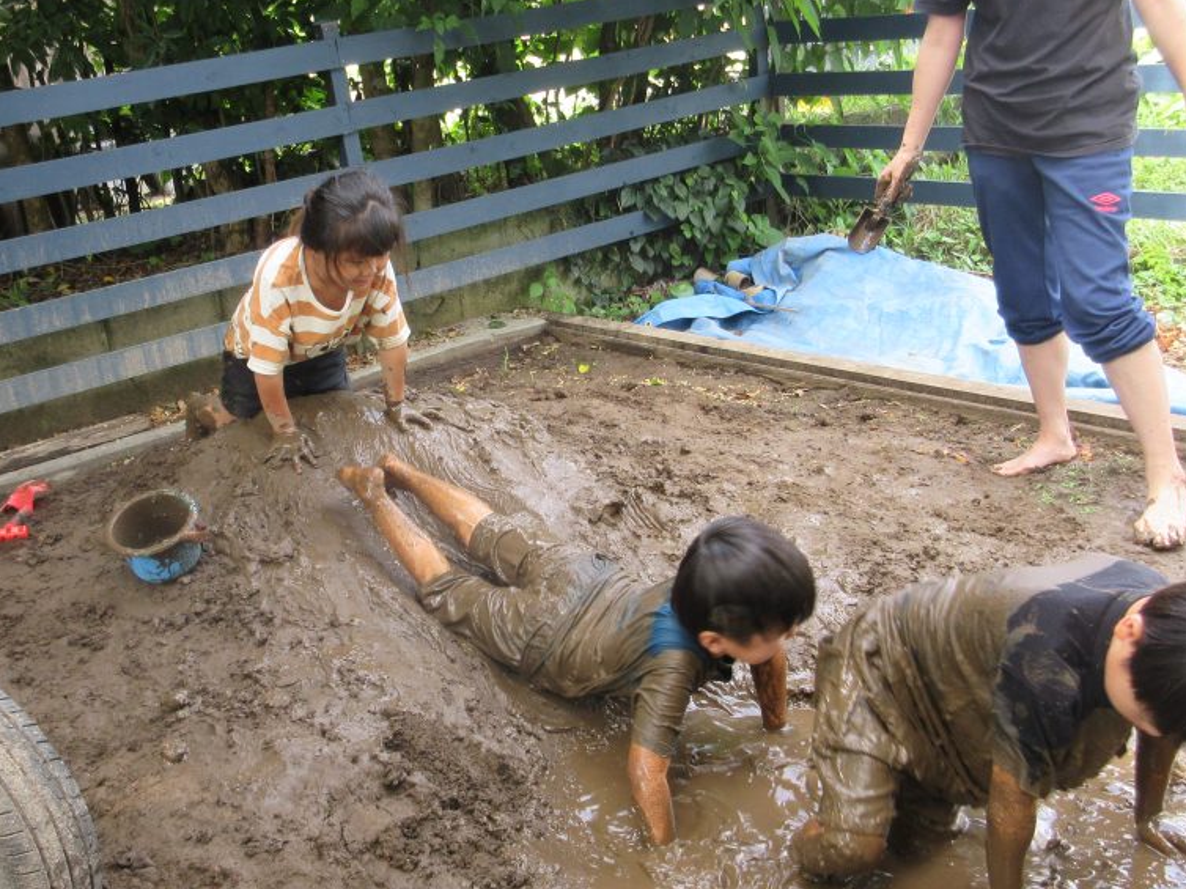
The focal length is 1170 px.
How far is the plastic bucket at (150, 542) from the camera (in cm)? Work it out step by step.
Edge pixels: (107, 535), (206, 535)
True span ≈ 30.7 cm
Span in pixels = 206 − 107 = 99 px
Depth = focal length × true span / span in pixels = 1170 × 30.7 / 99 = 362.8 cm
